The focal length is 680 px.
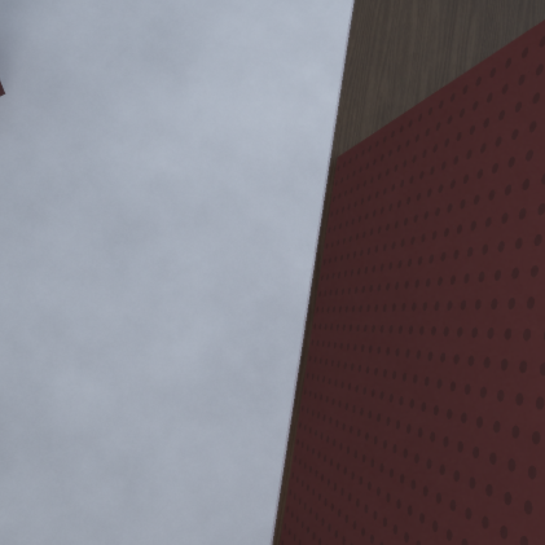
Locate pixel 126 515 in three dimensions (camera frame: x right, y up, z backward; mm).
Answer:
(-81, -135, -375)

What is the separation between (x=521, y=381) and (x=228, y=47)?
1.489 ft

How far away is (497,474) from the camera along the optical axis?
0.689 meters

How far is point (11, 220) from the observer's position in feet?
1.211

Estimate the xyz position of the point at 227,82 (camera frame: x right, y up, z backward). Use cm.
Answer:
(-2.7, 11.4, -40.5)

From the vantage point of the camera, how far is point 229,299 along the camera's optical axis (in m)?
0.397

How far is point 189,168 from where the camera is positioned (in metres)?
0.396

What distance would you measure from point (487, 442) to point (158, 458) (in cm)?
44.6

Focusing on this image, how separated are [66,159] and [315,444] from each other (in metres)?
0.930

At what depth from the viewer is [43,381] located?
36.8 centimetres

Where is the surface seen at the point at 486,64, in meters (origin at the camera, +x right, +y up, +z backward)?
(0.266, 0.260, -0.861)

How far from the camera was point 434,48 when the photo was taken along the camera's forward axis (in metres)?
1.455

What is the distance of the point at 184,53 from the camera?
0.400 metres

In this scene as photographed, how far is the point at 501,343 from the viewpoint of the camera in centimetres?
72.2

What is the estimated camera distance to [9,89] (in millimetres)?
373
